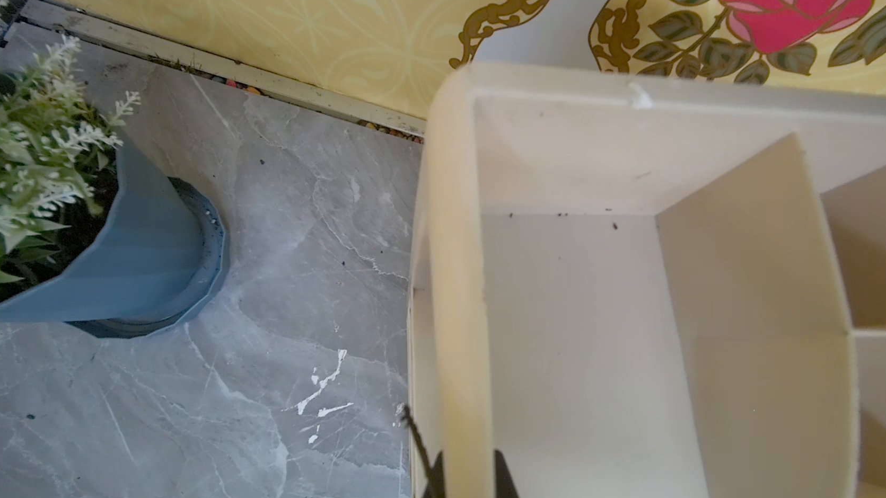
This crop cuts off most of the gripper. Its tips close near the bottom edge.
<question>What is the two-direction offset between the gripper axis and the potted plant in cm?</question>
<answer>20.7 centimetres to the left and 1.1 centimetres up</answer>
<question>how far ahead of the gripper tips is the potted plant along its axis
Answer in cm.</question>
<answer>12.1 centimetres</answer>
